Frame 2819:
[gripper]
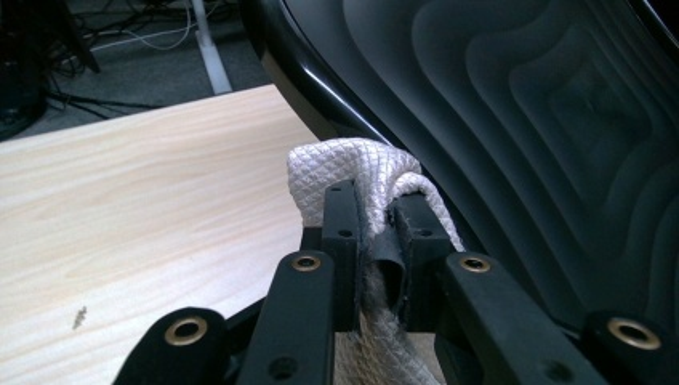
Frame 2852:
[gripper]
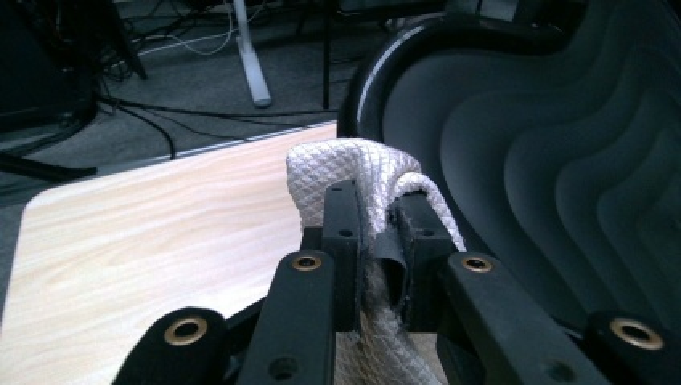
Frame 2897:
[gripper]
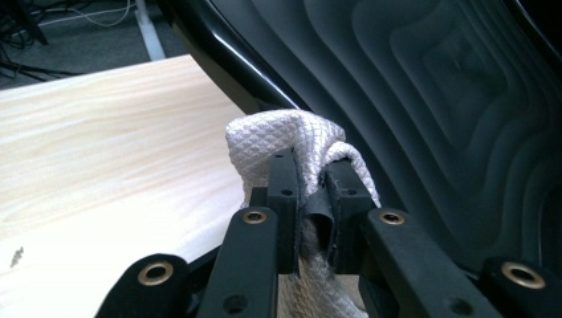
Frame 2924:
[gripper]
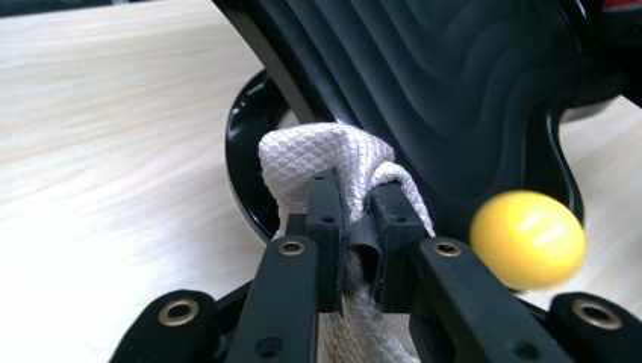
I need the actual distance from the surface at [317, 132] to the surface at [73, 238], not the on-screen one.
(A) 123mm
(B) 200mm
(B)

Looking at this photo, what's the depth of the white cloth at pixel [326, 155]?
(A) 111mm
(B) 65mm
(A)

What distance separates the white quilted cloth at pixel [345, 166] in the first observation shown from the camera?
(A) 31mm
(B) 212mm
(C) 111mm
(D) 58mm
(C)

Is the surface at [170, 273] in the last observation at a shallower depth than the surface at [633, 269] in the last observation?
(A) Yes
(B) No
(A)

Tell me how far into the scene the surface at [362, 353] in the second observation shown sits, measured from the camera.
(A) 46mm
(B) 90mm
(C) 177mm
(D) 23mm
(B)

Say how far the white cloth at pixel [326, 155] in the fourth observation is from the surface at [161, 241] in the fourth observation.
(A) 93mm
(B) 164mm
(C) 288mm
(B)

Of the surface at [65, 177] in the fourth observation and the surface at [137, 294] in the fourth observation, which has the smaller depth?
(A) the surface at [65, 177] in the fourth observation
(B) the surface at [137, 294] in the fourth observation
(B)

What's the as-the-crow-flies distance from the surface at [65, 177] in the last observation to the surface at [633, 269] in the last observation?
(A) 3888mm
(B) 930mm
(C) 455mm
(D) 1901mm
(C)

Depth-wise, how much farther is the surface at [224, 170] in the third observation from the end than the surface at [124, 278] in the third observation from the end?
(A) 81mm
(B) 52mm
(A)

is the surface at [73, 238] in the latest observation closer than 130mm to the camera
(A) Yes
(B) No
(B)

